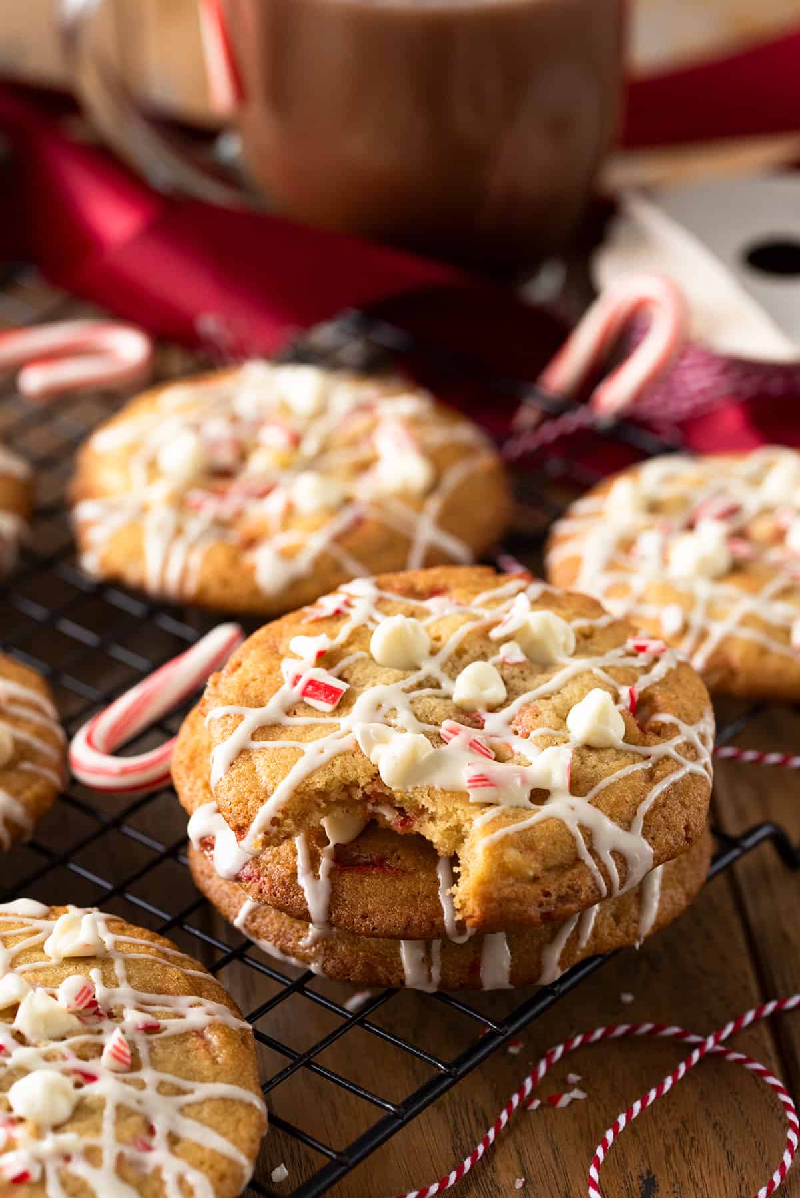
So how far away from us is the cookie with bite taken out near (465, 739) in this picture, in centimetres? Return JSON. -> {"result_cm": 35.4}
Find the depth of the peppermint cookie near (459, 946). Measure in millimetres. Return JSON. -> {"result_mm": 362}
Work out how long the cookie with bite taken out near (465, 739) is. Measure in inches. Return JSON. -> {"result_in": 3.3}
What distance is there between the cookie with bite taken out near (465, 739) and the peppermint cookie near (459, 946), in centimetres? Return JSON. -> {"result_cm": 3.5}
